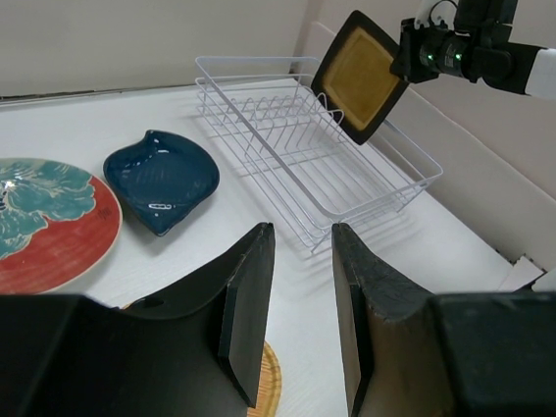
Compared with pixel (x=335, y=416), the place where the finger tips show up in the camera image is higher.
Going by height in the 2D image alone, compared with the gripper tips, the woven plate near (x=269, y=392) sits lower.
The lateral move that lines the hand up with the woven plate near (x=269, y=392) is 4.5 centimeters to the left.
